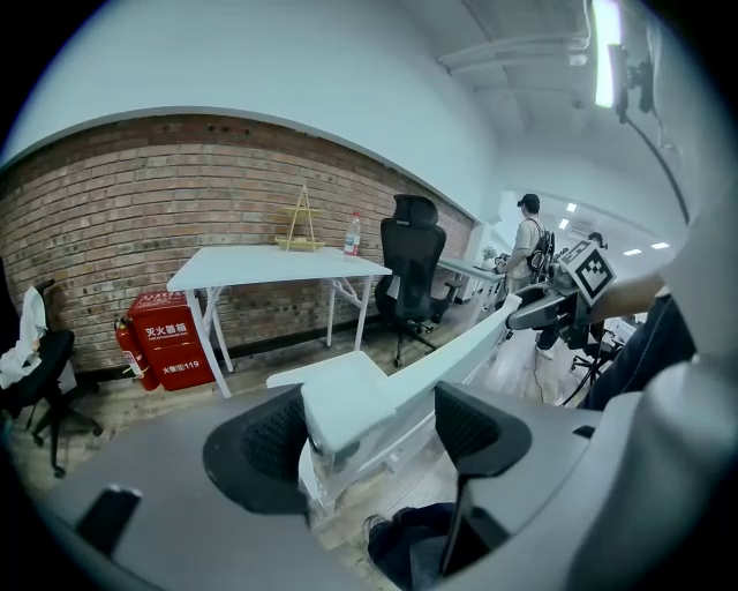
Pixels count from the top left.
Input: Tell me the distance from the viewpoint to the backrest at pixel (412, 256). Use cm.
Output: Roughly 105.7 cm.
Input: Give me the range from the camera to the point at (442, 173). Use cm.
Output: The depth is 140.6 cm.
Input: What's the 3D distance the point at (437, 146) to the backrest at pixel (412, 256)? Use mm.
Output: It comes to 1175 mm.
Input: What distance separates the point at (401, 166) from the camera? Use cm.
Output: I'd say 110.6 cm.
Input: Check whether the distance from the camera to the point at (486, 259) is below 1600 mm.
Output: No.
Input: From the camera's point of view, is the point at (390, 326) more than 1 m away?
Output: Yes.
